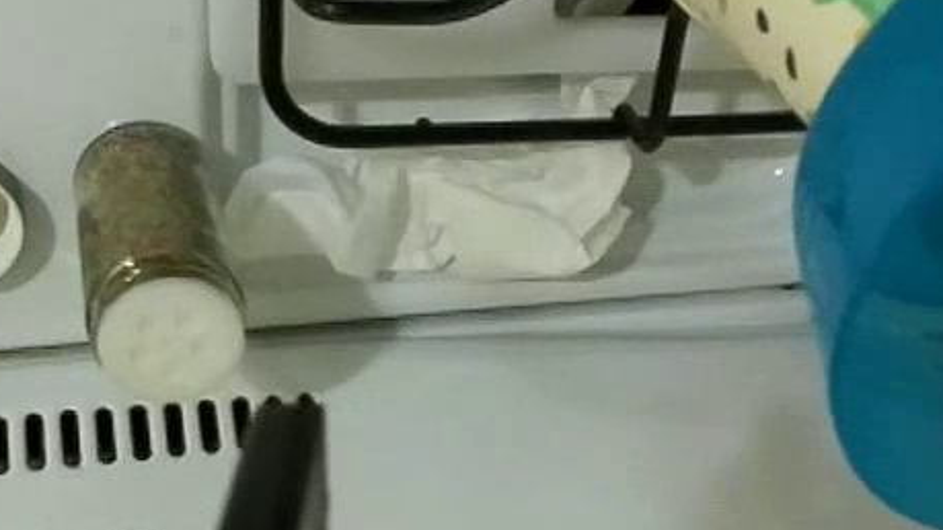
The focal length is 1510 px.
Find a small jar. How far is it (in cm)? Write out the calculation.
Pixel: (159, 286)
Endpoints: (82, 268), (223, 254)
Size in the image = √((223 - 82)² + (268 - 254)²) = 142 px
True size ≈ 3.8 cm
Distance = focal length · true size / size in the image = 1510 · 3.8 / 142 = 40.4 cm
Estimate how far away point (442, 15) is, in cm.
41.3
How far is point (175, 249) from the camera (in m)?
0.41
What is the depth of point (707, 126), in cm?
48.7
